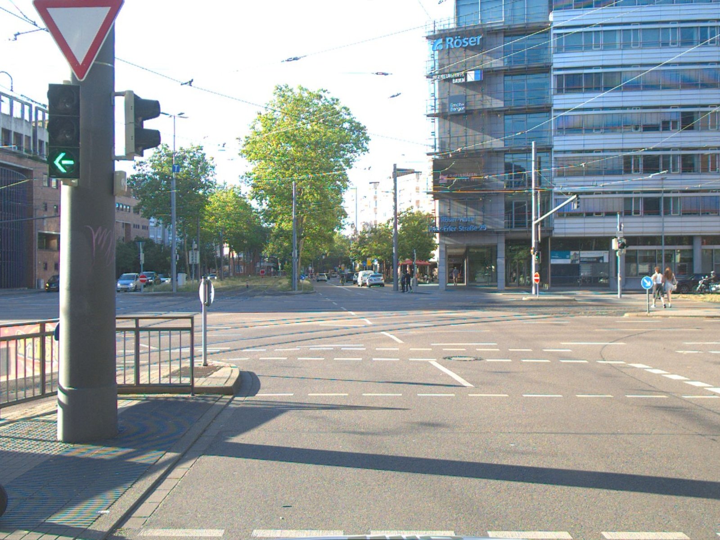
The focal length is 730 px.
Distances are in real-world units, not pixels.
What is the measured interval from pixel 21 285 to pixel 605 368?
75.9 meters

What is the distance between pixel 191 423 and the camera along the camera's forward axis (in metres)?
7.58

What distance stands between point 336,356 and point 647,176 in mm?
51358

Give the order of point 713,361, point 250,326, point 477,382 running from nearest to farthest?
point 477,382 < point 713,361 < point 250,326

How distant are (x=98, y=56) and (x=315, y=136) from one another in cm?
6198

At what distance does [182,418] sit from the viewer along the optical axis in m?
7.83

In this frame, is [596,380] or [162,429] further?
[596,380]

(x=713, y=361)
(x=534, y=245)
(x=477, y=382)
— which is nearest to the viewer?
(x=477, y=382)

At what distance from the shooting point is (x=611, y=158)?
59.0 meters

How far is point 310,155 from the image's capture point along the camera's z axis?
68606 millimetres

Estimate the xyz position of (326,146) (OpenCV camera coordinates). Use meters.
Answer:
(-3.18, -11.21, 68.94)

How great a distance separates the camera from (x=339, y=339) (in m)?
17.4

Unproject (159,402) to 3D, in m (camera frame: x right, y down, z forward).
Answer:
(-2.43, 1.53, 8.82)

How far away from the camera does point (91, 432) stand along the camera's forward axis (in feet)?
21.9

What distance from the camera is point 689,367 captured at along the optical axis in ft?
40.9

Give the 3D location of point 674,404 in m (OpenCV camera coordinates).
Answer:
(3.86, 1.58, 8.88)

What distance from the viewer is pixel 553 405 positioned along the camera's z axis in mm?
8782

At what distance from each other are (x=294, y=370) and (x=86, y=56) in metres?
6.28

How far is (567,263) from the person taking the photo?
203 ft

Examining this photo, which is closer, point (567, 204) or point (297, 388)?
point (297, 388)

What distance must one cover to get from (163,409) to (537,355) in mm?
8138

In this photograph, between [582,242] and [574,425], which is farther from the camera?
[582,242]

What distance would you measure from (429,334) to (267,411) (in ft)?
35.0
